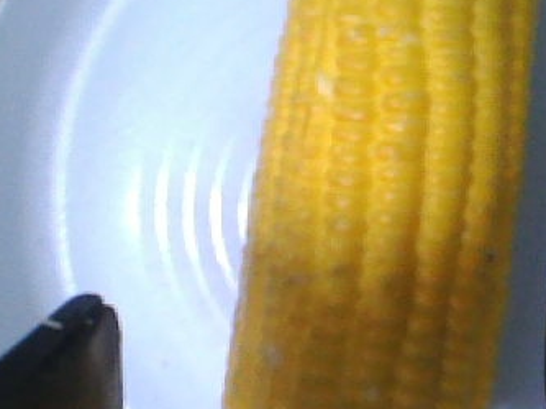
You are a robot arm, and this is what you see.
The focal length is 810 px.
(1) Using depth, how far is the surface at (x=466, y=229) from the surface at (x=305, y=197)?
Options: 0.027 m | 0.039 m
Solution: 0.027 m
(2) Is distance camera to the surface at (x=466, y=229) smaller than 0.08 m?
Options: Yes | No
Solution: No
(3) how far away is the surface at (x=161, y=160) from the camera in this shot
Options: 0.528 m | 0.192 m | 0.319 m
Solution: 0.192 m
